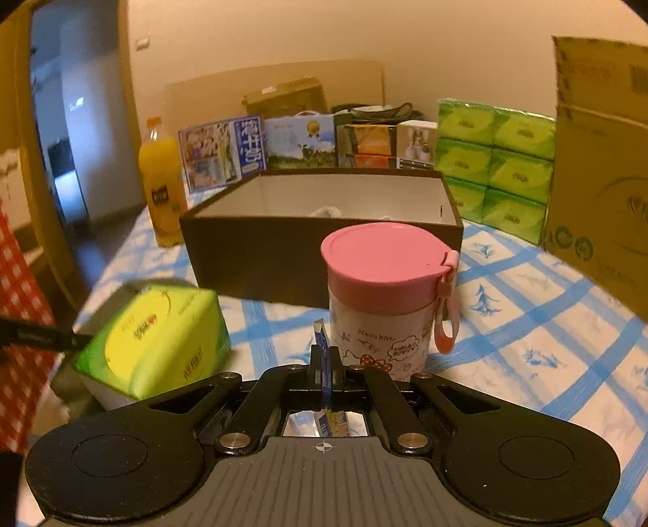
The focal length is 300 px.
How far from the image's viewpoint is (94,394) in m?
0.20

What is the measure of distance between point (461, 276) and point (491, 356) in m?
0.16

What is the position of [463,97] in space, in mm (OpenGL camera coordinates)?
(652, 845, -1104)

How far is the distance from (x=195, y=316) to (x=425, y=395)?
0.729 ft

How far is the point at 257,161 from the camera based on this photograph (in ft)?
3.17

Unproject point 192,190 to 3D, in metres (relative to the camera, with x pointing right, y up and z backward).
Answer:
(-0.437, 0.300, -0.921)

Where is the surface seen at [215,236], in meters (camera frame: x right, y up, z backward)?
(-0.131, 0.053, -0.352)

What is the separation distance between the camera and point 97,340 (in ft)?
0.70

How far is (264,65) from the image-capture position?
1411 millimetres

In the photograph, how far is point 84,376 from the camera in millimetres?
188

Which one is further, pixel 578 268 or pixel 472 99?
pixel 472 99

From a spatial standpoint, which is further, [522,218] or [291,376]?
[522,218]

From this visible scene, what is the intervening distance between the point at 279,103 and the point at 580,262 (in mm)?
1497

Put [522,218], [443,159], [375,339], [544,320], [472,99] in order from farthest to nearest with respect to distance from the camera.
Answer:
1. [472,99]
2. [443,159]
3. [522,218]
4. [544,320]
5. [375,339]

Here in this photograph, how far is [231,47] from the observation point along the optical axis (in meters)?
1.32

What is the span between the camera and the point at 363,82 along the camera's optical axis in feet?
5.36

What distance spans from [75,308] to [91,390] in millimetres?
1452

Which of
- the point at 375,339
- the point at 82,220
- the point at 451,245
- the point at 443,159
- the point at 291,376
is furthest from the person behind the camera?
the point at 82,220

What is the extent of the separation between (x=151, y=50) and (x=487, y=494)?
206.2 cm

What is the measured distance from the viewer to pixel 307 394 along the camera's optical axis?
0.09 meters

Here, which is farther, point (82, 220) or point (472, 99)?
point (82, 220)

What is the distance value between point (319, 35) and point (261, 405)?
2.05 m

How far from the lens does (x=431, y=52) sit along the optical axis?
1.15 m
